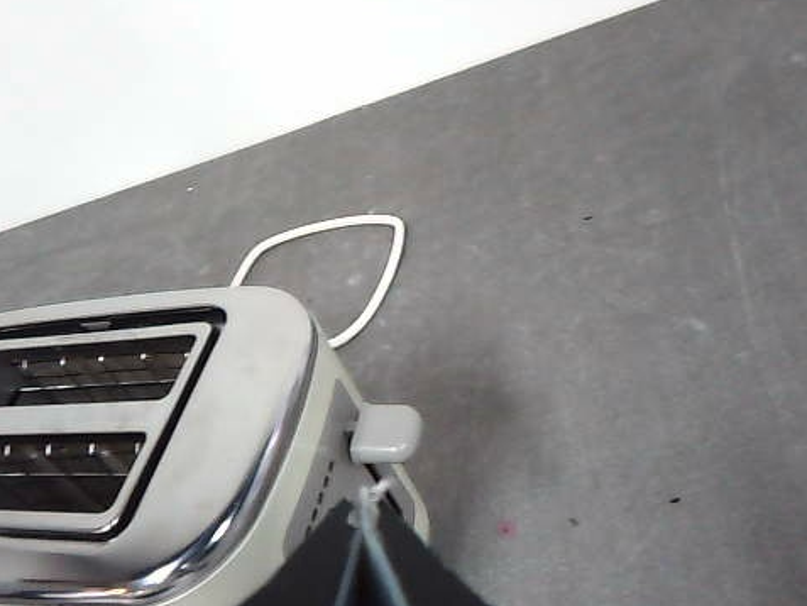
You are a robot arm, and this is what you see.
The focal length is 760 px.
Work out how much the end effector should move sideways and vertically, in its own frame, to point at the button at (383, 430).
It's 0.4 centimetres to the right and 7.0 centimetres down.
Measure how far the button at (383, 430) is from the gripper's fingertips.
18.9 centimetres in a straight line.
